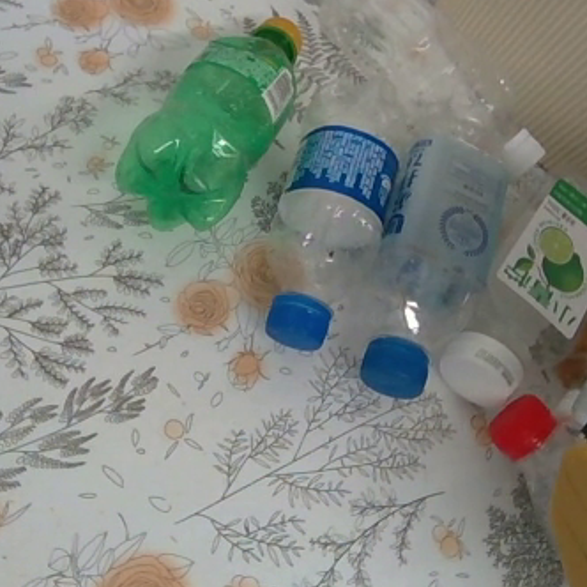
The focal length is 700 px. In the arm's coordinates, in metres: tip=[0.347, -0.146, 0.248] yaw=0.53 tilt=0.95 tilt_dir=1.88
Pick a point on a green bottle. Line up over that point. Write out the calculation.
Green bottle: pixel (207, 138)
Going straight down, the gripper lands at: (105, 551)
Error right in the image ≈ 0.029 m
Error up in the image ≈ 0.174 m
Image right, in the arm's axes = (cos(yaw), sin(yaw)) = (cos(0.53), sin(0.53)) = (0.863, 0.506)
Image up, in the arm's axes = (-sin(yaw), cos(yaw)) = (-0.506, 0.863)
Move = error right × image right + error up × image up = 0.029 × (0.863, 0.506) + 0.174 × (-0.506, 0.863) = (-0.063, 0.165) m
New position = tip + move = (0.347, -0.146) + (-0.063, 0.165) = (0.284, 0.019) m
Length of the move = √((-0.063)² + 0.165²) = 0.177 m
Already lined up (within 0.02 m)? 0.177 ≥ 0.02, so no
